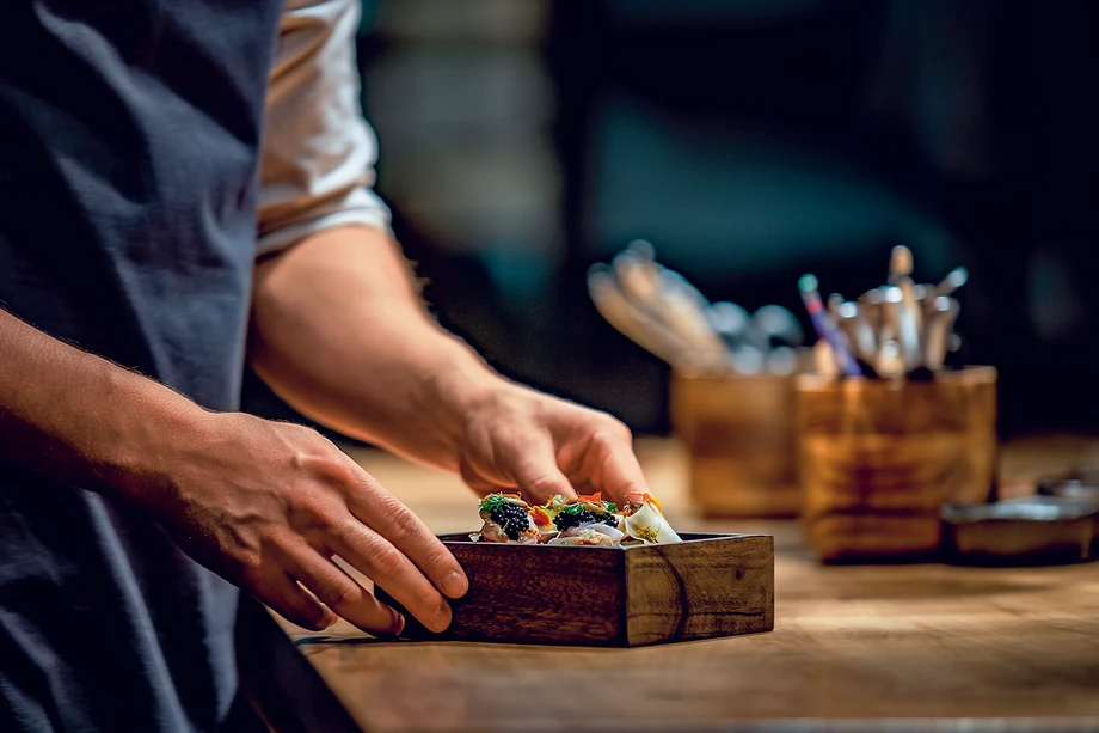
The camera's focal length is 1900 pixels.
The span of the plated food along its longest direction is 11.7 cm.
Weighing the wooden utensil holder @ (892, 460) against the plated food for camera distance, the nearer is the plated food.
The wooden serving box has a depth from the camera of 111.3 cm.
